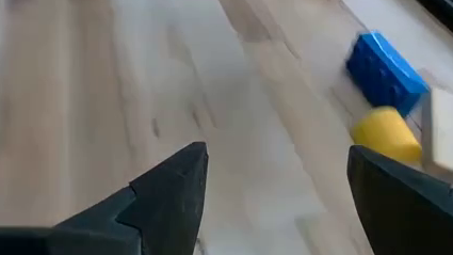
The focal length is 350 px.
> Edge to edge, how wide is the blue block near column 393, row 86?
Looks like 3.9 cm.
> How long would the blue block near column 393, row 86 be if I held it up to a ruler?
Approximately 6.2 cm.
> What depth would a depth sensor at the camera report for the blue block near column 393, row 86?
24.5 cm.
> Find the depth of the yellow block near column 382, row 132.
Depth: 22.0 cm.
